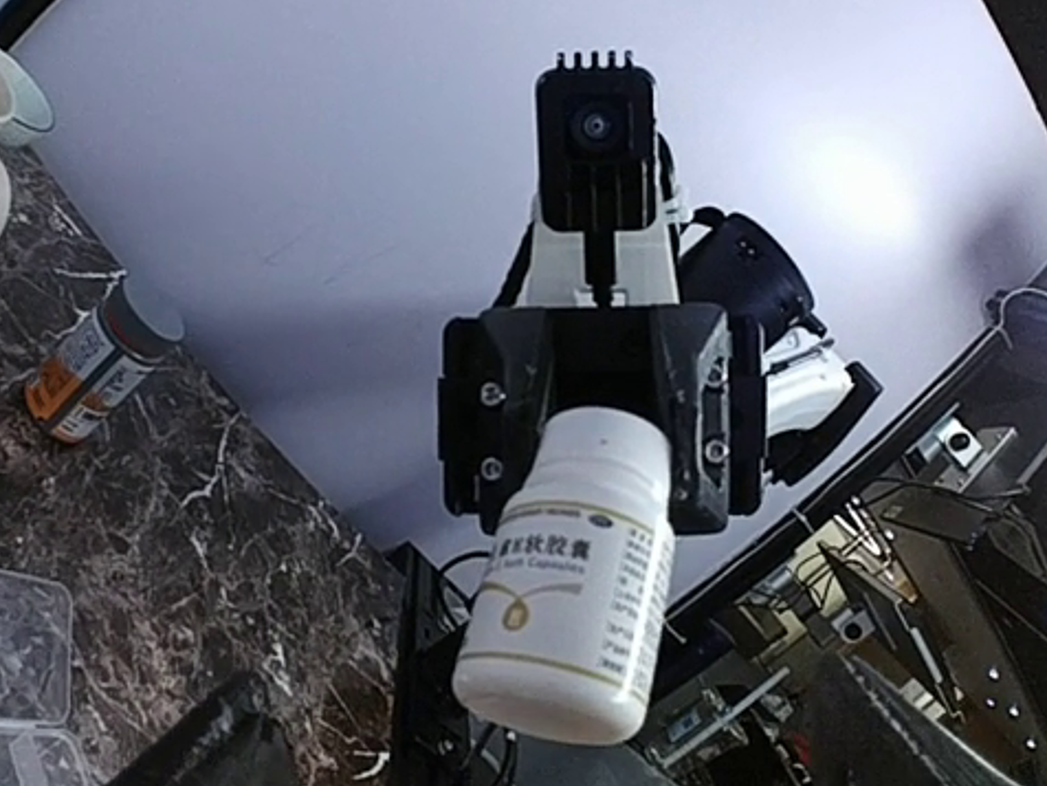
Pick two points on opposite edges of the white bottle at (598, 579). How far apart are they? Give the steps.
True size ≈ 3.2 cm
Edge pixels: (493, 548), (666, 600)
Size in pixels = √((666 − 493)² + (600 − 548)²) = 181 px
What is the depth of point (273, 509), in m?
0.600
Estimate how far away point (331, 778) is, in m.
0.398
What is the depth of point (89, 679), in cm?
29.8
